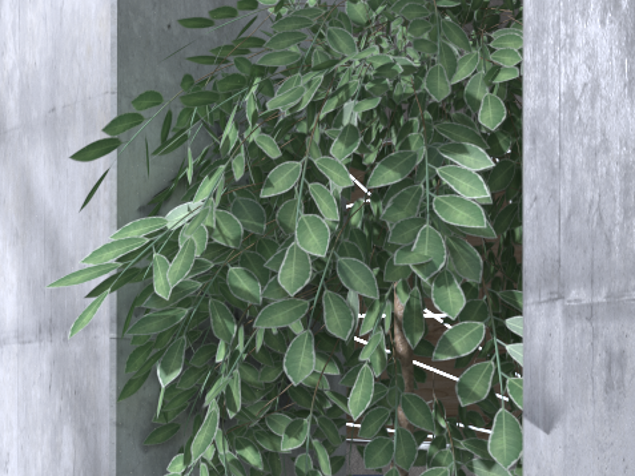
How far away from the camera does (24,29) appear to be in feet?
6.52

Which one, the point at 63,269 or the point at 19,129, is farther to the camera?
the point at 19,129

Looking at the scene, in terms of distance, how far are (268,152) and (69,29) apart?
582 millimetres

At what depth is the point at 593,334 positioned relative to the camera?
114cm

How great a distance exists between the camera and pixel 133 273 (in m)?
1.56

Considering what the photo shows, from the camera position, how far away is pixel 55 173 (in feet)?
6.18

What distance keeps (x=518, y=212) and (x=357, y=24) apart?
40cm

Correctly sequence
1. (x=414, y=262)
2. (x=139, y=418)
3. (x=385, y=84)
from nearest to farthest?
(x=414, y=262) < (x=385, y=84) < (x=139, y=418)

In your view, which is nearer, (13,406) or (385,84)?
(385,84)

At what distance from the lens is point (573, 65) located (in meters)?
1.19

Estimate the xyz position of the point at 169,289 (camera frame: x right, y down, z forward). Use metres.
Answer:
(-0.18, 0.06, 1.42)

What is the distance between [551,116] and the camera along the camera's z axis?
47.3 inches

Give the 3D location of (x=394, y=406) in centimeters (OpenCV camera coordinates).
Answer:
(9, 19, 134)

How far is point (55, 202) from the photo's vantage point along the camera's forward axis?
1876mm

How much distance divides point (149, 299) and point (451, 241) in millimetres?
387

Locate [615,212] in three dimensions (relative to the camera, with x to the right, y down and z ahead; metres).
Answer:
(0.29, -0.02, 1.14)

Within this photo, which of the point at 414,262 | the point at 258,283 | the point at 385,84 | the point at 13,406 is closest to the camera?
the point at 414,262

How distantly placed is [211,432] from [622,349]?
0.48 metres

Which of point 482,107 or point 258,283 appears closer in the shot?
point 482,107

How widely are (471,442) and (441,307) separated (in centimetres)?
21

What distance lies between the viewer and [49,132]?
1903mm

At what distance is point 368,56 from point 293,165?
15 centimetres

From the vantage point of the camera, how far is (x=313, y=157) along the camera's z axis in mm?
1343
